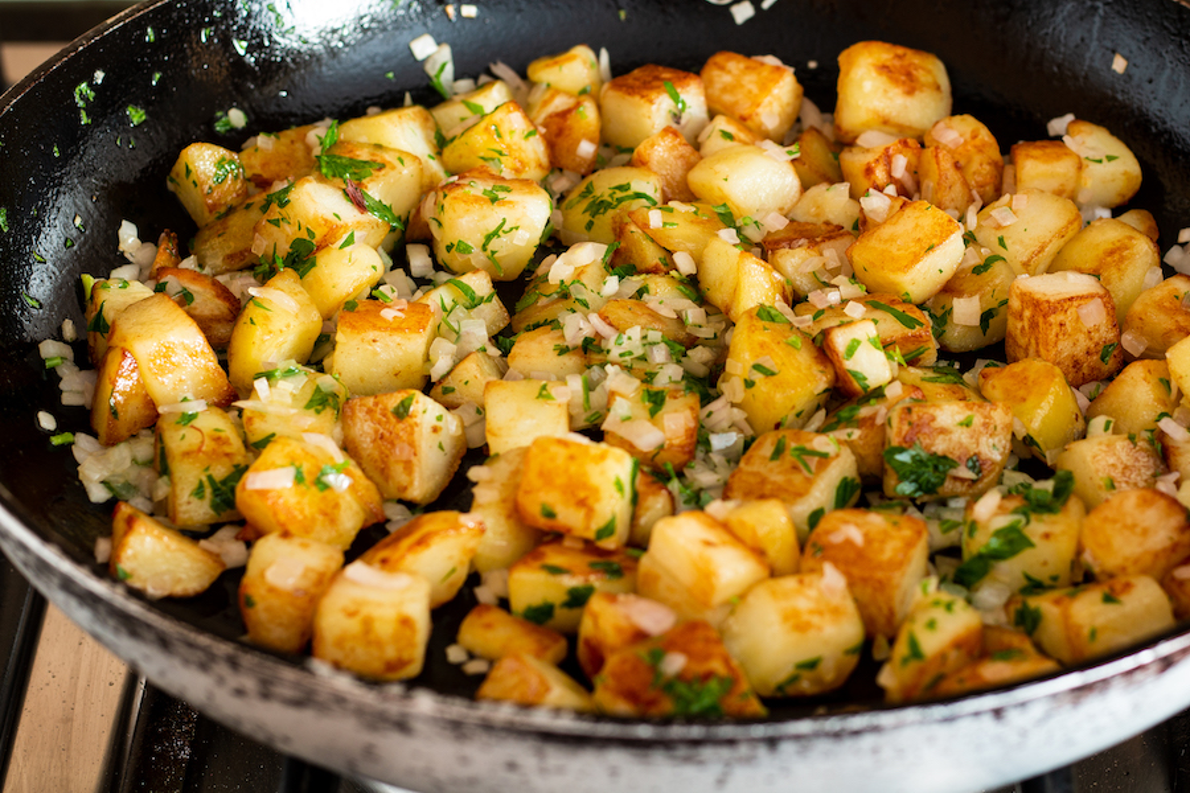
lens-to-diced potato at <674, 683> distance: 0.33 metres
lens-to-spot at pixel <103, 424> distance: 0.42 metres
lens-to-spot at pixel <1177, 385> distance: 0.43 metres
lens-to-spot at pixel <106, 604> distance: 0.33 metres
lens-to-spot at pixel <756, 349> distance: 0.43 metres
